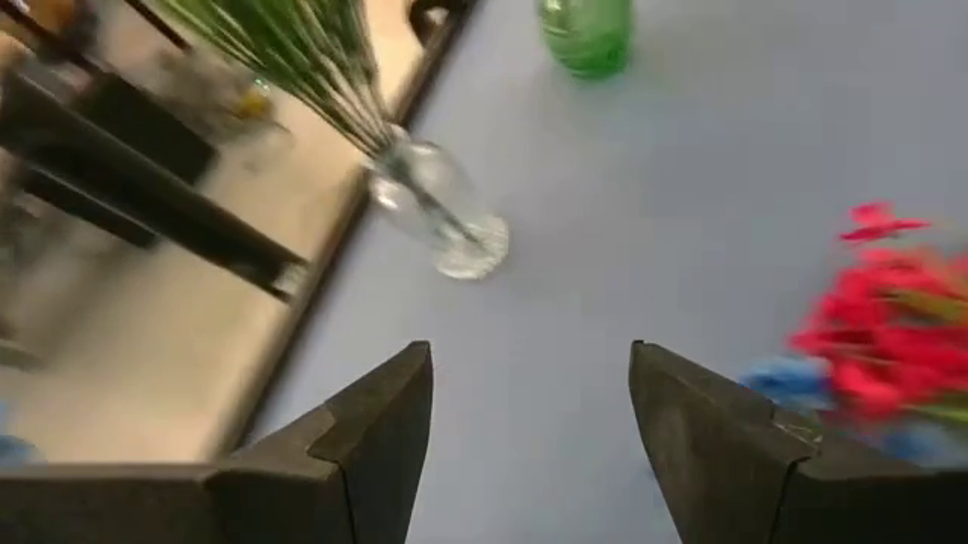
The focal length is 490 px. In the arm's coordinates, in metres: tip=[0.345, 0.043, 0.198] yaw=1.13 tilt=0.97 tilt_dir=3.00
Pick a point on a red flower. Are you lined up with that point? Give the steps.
Red flower: at (874, 225)
Spot straight below the gripper: (653, 491)
Gap right in the image ≈ 0.131 m
Gap up in the image ≈ 0.106 m
Image right, in the arm's axes = (cos(yaw), sin(yaw)) = (cos(1.13), sin(1.13)) = (0.427, 0.904)
Image up, in the arm's axes = (-sin(yaw), cos(yaw)) = (-0.904, 0.427)
Move = gap right × image right + gap up × image up = 0.131 × (0.427, 0.904) + 0.106 × (-0.904, 0.427) = (-0.040, 0.164) m
Target = tip + move = (0.345, 0.043) + (-0.040, 0.164) = (0.305, 0.207) m
Length of the move = √((-0.040)² + 0.164²) = 0.169 m
Lined up (within 0.02 m)? 0.169 ≥ 0.02, so no
